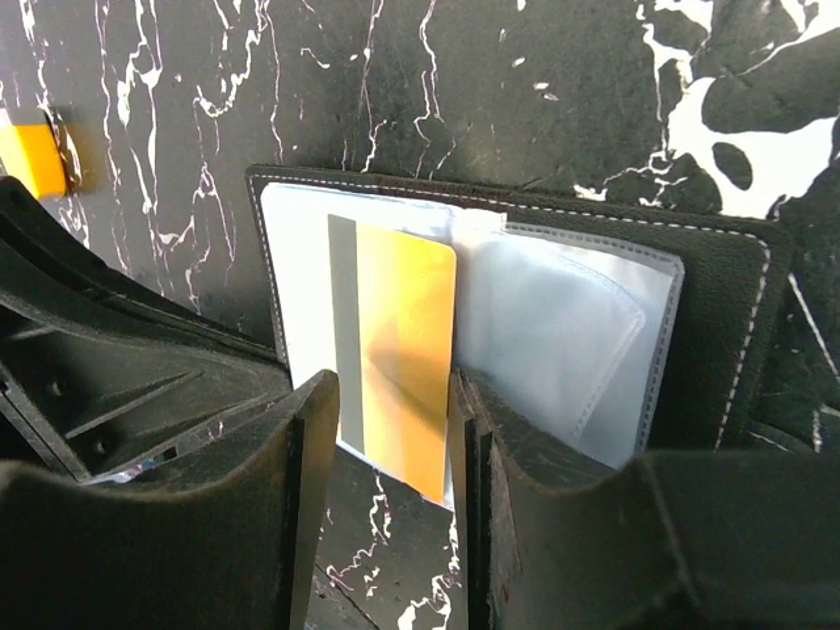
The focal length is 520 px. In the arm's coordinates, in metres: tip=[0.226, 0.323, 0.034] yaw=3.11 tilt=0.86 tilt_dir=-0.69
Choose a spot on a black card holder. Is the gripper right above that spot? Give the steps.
Black card holder: pixel (736, 259)
Spot straight below the gripper: (408, 370)
Gap right in the picture ≈ 0.075 m
Gap up in the picture ≈ 0.046 m
Picture right, in the arm's axes = (cos(yaw), sin(yaw)) = (cos(3.11), sin(3.11)) = (-1.000, 0.032)
Picture up, in the arm's axes = (-sin(yaw), cos(yaw)) = (-0.032, -1.000)
Move = gap right × picture right + gap up × picture up = 0.075 × (-1.000, 0.032) + 0.046 × (-0.032, -1.000) = (-0.076, -0.044) m
Goal = tip + move = (0.226, 0.323) + (-0.076, -0.044) = (0.150, 0.279) m
Length of the move = √((-0.076)² + (-0.044)²) = 0.088 m
Lined up (within 0.02 m)? 0.088 ≥ 0.02, so no
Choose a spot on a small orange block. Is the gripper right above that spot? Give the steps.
Small orange block: pixel (30, 158)
Spot straight below the gripper: (408, 370)
Gap right in the picture ≈ -0.290 m
Gap up in the picture ≈ 0.041 m
Picture right, in the arm's axes = (cos(yaw), sin(yaw)) = (cos(3.11), sin(3.11)) = (-1.000, 0.032)
Picture up, in the arm's axes = (-sin(yaw), cos(yaw)) = (-0.032, -1.000)
Move = gap right × picture right + gap up × picture up = -0.290 × (-1.000, 0.032) + 0.041 × (-0.032, -1.000) = (0.289, -0.050) m
Goal = tip + move = (0.226, 0.323) + (0.289, -0.050) = (0.515, 0.273) m
Length of the move = √(0.289² + (-0.050)²) = 0.293 m
Lined up (within 0.02 m)? 0.293 ≥ 0.02, so no
